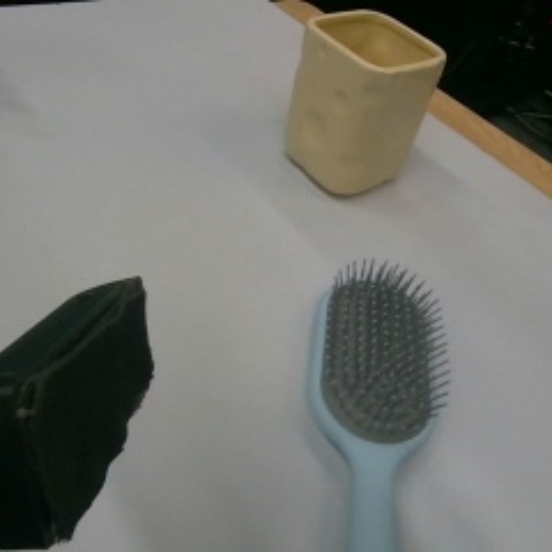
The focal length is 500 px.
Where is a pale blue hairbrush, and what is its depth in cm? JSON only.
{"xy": [376, 380], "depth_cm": 26.2}
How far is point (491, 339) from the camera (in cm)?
33.5
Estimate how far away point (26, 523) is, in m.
0.062
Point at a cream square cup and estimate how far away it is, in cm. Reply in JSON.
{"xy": [357, 97], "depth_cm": 33.4}
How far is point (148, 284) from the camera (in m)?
0.307
